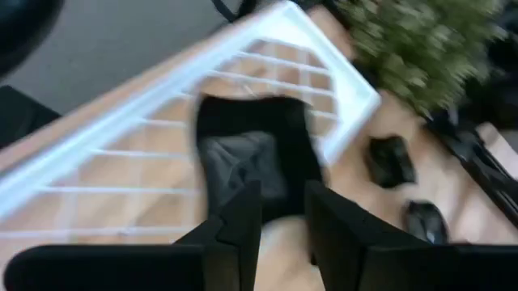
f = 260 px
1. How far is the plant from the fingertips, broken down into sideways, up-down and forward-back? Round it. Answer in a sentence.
Measured from the fingertips in the gripper frame, the plant lies 18 cm right, 7 cm up and 23 cm forward.
